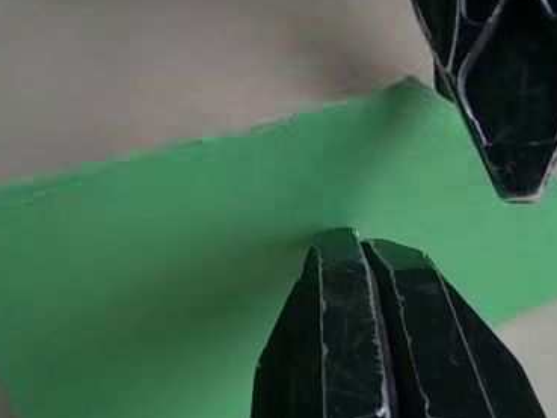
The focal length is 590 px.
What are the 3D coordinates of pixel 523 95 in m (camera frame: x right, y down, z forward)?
(0.032, -0.015, 0.076)

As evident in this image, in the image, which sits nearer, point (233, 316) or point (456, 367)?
point (456, 367)

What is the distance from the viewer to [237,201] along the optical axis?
0.325 feet

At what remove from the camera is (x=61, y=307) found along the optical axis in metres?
0.100

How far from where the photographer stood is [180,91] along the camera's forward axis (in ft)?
0.564

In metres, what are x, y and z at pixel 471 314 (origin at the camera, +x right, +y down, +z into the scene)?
(0.024, 0.013, 0.071)

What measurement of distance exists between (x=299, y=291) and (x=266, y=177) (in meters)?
0.028

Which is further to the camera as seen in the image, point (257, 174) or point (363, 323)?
point (257, 174)

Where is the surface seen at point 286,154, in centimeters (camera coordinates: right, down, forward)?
(0.1, -0.9, 9.9)

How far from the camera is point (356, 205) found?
0.103 meters

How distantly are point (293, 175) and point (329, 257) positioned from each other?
2.5 centimetres

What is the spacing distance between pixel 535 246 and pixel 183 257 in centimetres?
8.0

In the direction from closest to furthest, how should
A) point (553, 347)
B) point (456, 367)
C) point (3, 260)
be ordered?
point (456, 367)
point (3, 260)
point (553, 347)

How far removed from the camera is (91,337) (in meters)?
0.104

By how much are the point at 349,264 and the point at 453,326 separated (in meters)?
0.016

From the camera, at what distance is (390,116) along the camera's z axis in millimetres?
106

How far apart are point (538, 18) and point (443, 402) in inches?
1.89

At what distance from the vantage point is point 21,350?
0.104m

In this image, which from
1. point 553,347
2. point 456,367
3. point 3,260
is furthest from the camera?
point 553,347

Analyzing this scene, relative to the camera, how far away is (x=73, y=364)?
4.15 inches

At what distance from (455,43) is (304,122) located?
3.3 centimetres

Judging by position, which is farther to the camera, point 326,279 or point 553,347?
point 553,347

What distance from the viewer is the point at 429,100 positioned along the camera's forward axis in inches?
4.38
